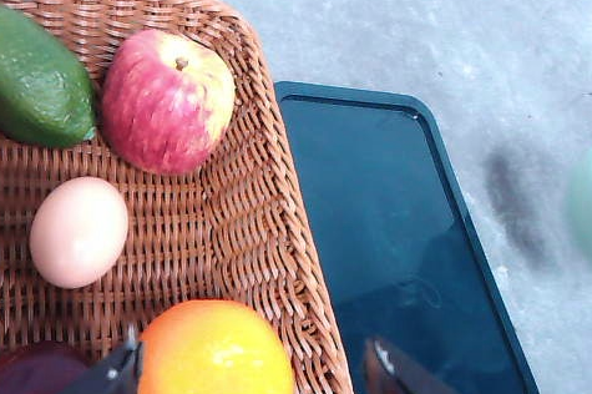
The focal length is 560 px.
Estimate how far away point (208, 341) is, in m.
0.25
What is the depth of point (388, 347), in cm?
12.0
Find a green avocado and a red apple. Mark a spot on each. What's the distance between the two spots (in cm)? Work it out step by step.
Green avocado: pixel (6, 65), depth ≈ 27.3 cm
Red apple: pixel (170, 89), depth ≈ 28.5 cm
Difference across the image ≈ 7.7 cm
Depth difference = 28.5 − 27.3 = 1.2 cm
Distance = √(difference across the image² + depth difference²) = √(7.7² + 1.2²) = 7.8 cm
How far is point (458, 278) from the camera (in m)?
0.42
